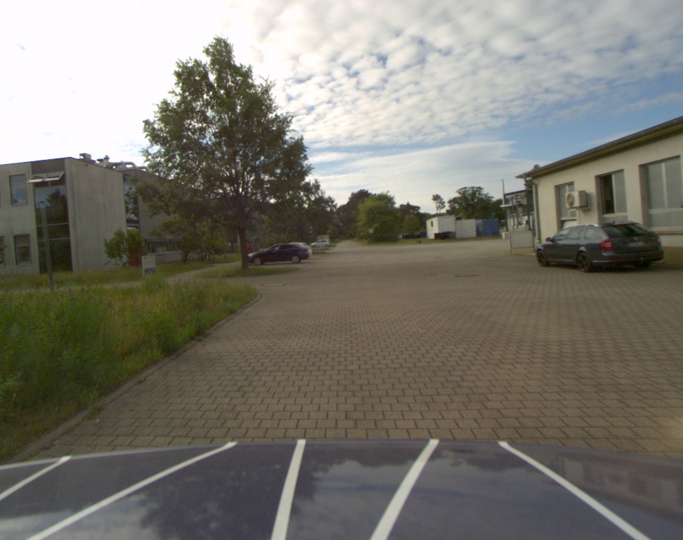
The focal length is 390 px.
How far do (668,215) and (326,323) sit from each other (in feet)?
40.0

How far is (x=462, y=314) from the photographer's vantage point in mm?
7954

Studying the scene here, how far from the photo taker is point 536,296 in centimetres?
972

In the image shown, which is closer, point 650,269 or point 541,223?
point 650,269

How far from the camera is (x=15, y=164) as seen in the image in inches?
915

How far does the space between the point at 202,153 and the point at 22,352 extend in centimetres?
1603

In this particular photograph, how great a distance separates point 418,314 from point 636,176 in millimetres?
11104

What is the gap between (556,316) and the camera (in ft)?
24.7

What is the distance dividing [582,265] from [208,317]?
37.4 ft

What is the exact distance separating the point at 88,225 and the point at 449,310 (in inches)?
1011

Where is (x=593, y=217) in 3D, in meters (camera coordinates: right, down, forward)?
(9.98, -2.19, 16.80)

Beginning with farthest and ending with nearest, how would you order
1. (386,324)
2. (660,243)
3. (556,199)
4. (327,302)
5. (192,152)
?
(556,199) > (192,152) > (660,243) > (327,302) > (386,324)

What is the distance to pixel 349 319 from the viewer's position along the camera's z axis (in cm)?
807

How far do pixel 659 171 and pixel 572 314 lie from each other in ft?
31.2

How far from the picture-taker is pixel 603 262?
472 inches

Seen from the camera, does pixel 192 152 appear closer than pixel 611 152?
No

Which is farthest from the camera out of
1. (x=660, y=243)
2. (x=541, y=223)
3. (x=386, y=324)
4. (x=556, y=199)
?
(x=541, y=223)

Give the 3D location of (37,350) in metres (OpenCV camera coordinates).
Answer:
(-3.02, 0.80, 3.64)

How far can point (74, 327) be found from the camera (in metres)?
4.01

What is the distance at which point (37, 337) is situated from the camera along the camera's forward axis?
3813 mm

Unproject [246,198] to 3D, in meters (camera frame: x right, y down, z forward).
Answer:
(-4.64, -3.42, 18.24)

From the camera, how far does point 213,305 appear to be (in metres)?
9.06

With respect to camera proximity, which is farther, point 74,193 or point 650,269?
point 74,193
